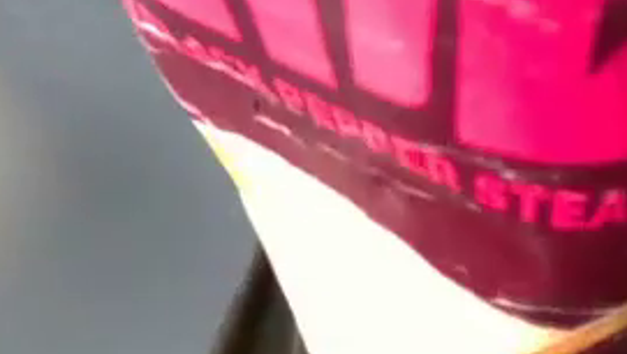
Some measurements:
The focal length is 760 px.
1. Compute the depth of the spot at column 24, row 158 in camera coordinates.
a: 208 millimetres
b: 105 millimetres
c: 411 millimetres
a
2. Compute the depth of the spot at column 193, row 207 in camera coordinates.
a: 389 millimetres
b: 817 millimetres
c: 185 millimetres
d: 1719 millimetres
c
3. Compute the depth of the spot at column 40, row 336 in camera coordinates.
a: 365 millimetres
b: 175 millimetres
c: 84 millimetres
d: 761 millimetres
b
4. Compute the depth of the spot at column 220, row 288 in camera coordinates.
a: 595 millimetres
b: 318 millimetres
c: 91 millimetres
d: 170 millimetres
d
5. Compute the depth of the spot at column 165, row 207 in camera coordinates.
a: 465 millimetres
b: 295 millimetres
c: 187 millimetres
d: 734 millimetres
c
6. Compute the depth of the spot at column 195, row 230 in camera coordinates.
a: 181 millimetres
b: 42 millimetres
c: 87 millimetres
a
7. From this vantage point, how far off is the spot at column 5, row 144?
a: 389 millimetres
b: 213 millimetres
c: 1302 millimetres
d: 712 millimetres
b
